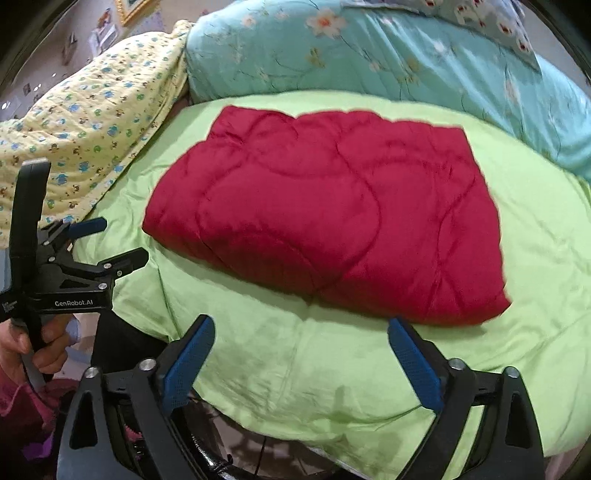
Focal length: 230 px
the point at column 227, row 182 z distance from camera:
25.1 centimeters
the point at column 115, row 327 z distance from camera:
23.1 centimeters
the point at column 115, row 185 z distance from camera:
48.7 centimeters
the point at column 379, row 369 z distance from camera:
18.2 centimeters
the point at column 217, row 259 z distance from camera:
25.3 centimeters
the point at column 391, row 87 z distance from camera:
44.3 centimeters
